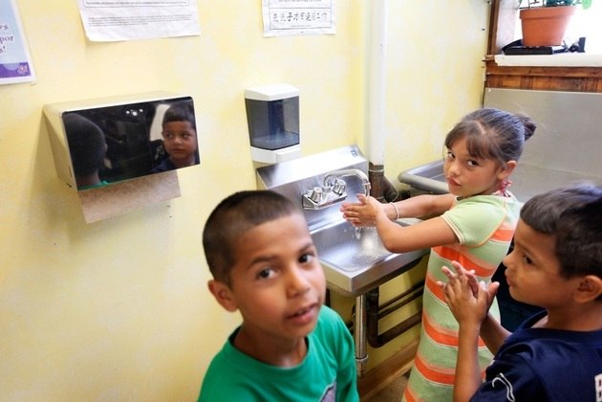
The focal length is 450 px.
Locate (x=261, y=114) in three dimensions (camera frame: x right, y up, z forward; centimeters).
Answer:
(-11, 25, 127)

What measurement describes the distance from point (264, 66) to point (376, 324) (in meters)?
1.07

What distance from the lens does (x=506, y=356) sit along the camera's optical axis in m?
0.84

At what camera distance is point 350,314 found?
176cm

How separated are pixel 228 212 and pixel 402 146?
3.82ft

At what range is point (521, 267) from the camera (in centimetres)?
87

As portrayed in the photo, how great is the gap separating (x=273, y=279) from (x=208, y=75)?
69 cm

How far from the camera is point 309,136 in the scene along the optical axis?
4.80ft

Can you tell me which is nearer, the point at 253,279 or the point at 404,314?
the point at 253,279

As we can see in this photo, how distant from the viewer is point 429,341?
1256 mm

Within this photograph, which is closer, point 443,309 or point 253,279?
point 253,279

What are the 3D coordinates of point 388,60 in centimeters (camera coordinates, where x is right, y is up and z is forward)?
(31, 50, 160)

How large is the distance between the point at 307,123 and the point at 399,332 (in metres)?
0.98

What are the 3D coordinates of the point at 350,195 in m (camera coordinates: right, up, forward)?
(0.18, 0.02, 1.61)

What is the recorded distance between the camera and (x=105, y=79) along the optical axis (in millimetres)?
1021

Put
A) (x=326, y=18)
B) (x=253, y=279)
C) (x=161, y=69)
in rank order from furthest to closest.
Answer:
(x=326, y=18) → (x=161, y=69) → (x=253, y=279)

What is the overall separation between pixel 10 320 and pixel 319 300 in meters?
0.73

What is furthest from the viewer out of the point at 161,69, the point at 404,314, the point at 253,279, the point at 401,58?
the point at 404,314

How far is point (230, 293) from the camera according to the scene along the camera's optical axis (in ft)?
2.39

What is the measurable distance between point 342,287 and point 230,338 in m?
0.54

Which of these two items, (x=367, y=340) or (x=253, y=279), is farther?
(x=367, y=340)

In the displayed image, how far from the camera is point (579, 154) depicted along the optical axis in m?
1.80

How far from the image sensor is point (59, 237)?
1.02 meters
